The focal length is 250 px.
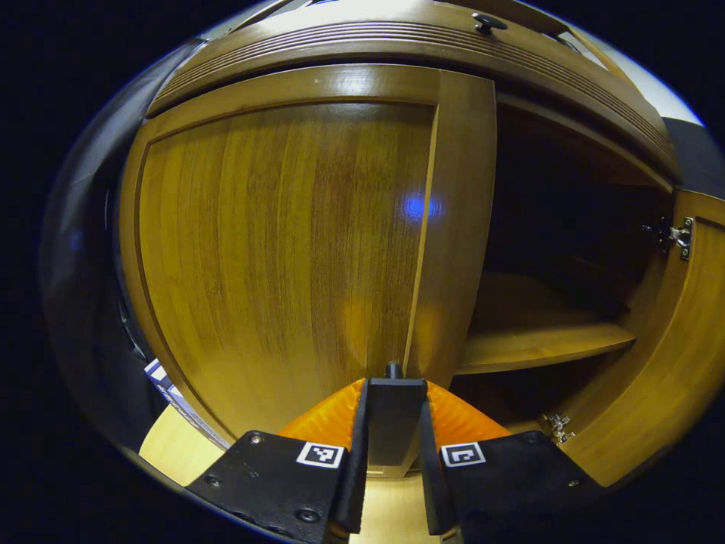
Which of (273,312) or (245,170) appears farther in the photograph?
(273,312)

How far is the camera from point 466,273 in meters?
0.106

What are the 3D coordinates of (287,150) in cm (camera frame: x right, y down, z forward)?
(-3.6, -6.3, 9.5)

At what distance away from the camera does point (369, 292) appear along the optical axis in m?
0.119

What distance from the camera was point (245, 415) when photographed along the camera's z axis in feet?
0.596

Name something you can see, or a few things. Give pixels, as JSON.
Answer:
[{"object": "metal hinge", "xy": [679, 235]}]

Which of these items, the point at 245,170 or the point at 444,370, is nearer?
the point at 245,170

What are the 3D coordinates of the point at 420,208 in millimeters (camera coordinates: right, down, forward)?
(25, -32, 101)

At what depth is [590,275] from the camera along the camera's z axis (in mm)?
222

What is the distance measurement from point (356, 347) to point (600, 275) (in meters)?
0.323

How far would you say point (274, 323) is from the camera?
0.431 feet

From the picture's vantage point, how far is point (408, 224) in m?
0.105

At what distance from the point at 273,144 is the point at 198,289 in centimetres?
10.5

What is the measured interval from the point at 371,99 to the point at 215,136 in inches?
3.24

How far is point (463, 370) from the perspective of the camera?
14.2 centimetres

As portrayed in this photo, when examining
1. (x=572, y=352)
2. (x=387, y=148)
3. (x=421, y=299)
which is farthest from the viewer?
(x=572, y=352)

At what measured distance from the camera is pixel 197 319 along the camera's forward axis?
0.451 feet
